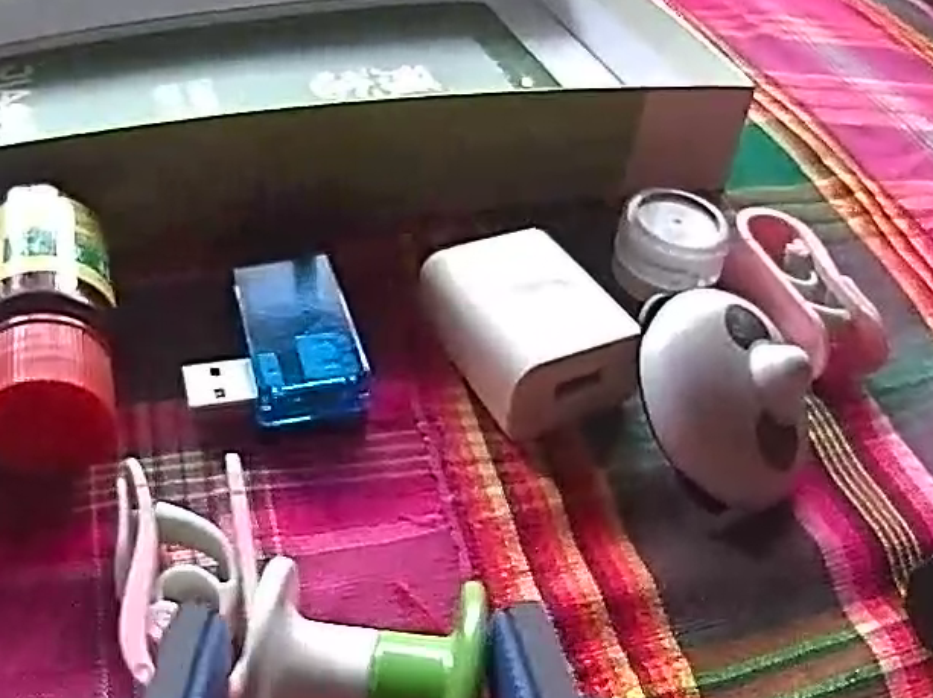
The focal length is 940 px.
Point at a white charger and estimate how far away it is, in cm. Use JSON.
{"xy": [530, 323], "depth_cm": 17.9}
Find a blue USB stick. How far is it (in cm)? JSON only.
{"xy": [302, 353], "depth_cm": 17.9}
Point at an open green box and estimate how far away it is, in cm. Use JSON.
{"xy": [279, 148], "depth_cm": 20.8}
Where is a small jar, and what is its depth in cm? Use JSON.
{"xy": [675, 239], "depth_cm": 20.6}
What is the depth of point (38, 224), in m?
0.178
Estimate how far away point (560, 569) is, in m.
0.162
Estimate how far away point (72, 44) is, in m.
0.303
